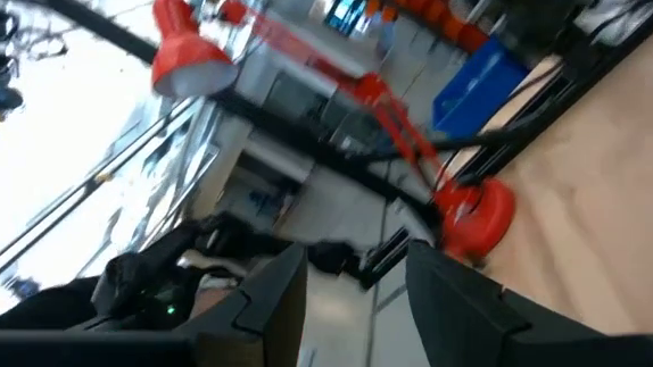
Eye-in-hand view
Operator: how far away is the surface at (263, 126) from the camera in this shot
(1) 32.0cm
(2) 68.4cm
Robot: (2)
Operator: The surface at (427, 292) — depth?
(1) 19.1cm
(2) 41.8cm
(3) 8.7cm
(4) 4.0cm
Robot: (3)
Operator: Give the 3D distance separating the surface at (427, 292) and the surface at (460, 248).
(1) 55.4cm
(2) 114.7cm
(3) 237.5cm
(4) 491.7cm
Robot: (1)
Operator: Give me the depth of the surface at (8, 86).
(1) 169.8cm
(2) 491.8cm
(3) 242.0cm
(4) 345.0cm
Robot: (3)
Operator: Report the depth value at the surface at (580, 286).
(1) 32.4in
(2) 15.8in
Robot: (2)
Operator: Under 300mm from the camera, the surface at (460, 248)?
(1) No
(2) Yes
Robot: (1)
